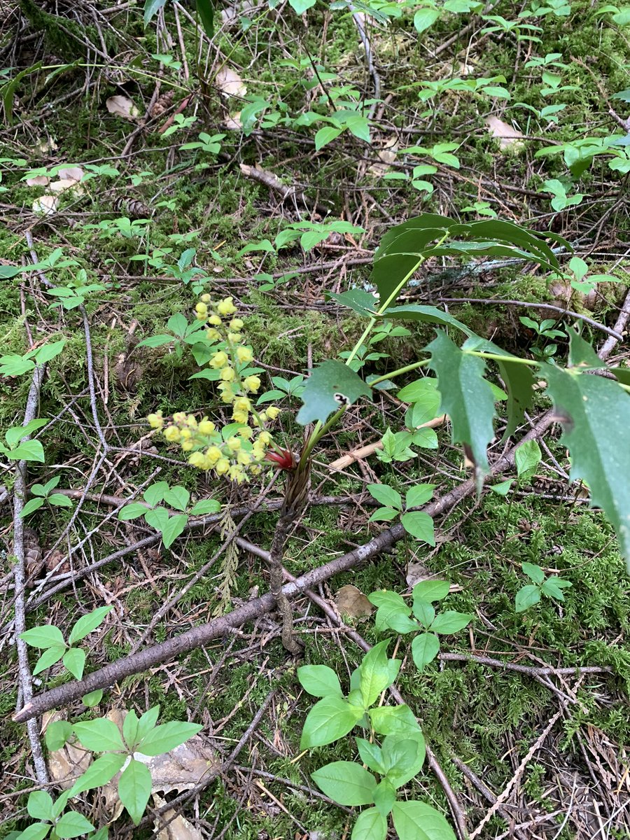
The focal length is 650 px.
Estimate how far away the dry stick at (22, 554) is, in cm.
39.3
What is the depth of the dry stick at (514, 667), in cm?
36.8
